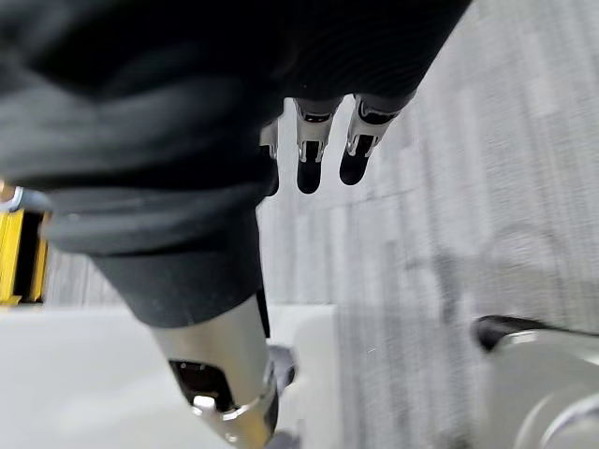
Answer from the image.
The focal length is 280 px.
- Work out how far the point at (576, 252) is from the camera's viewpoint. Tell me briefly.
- The range from the camera to the point at (576, 252) is 40.6 centimetres.
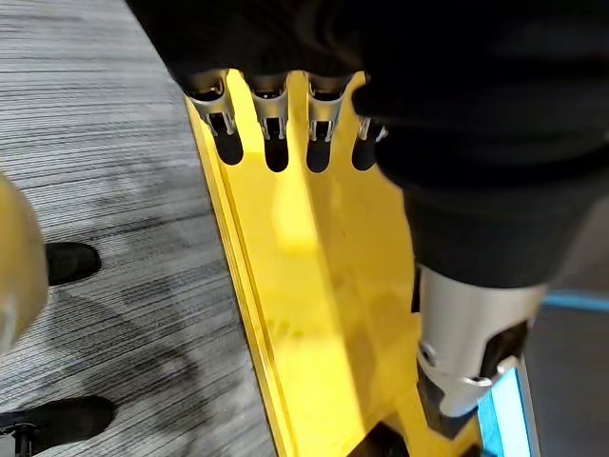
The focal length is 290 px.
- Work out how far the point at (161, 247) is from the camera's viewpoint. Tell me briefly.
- The range from the camera to the point at (161, 247) is 53.9 centimetres.
